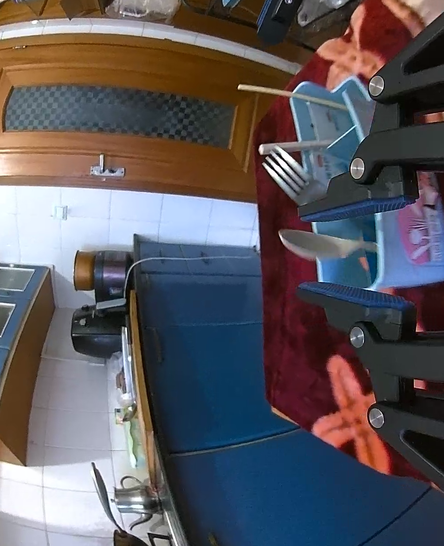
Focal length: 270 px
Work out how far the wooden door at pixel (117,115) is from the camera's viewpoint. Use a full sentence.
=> The picture puts the wooden door at pixel (117,115) at a depth of 1147 millimetres.
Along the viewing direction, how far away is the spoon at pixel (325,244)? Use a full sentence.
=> The spoon at pixel (325,244) has a depth from the camera of 187 millimetres.
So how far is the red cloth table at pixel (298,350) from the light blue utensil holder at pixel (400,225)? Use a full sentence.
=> The distance separating the red cloth table at pixel (298,350) and the light blue utensil holder at pixel (400,225) is roughly 272 millimetres.
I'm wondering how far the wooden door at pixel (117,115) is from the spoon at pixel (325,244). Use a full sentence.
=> distance from the spoon at pixel (325,244) to the wooden door at pixel (117,115) is roughly 1375 millimetres
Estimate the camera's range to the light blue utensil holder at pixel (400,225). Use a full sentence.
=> In this image, the depth of the light blue utensil holder at pixel (400,225) is roughly 147 millimetres.
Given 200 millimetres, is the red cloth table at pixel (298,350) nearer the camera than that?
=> No.
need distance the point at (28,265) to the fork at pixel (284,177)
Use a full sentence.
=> The straight-line distance between the point at (28,265) and the fork at pixel (284,177) is 1700 millimetres.
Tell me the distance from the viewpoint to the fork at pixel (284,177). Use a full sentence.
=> The distance between the lens and the fork at pixel (284,177) is 197 millimetres.
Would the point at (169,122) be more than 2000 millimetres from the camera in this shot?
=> No.
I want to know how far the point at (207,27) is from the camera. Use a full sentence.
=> Seen from the camera, the point at (207,27) lies at a depth of 908 millimetres.
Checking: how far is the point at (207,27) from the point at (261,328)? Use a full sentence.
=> The distance from the point at (207,27) to the point at (261,328) is 1396 millimetres.
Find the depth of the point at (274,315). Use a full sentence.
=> Along the camera's viewing axis, the point at (274,315) is 445 millimetres out.
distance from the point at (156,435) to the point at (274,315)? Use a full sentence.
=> Measured point to point, the point at (156,435) and the point at (274,315) are 399 millimetres apart.
